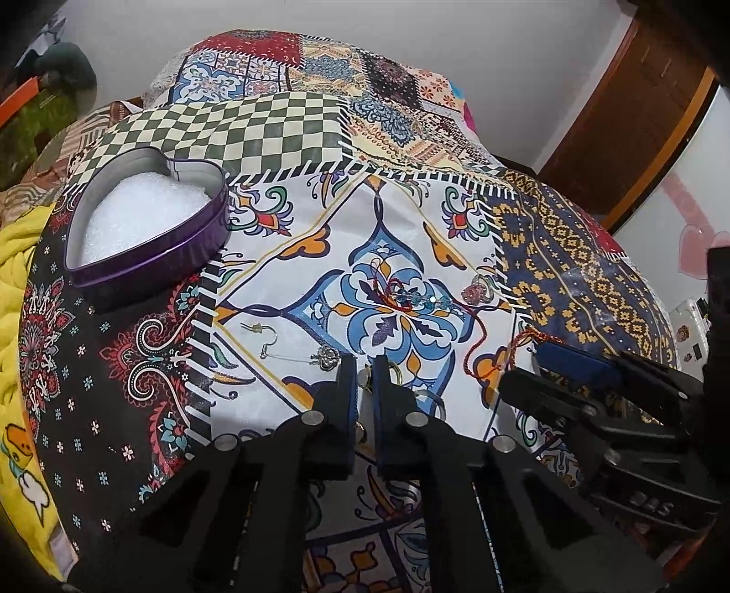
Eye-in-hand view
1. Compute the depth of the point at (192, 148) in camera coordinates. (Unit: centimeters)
16.0 cm
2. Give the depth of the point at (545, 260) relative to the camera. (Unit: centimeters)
21.9 cm
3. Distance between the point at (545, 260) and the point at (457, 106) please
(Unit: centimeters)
60.2 cm
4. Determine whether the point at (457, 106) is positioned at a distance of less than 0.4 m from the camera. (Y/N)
N
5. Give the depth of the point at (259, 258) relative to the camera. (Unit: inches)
5.6 in
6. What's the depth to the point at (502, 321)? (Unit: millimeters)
172 mm
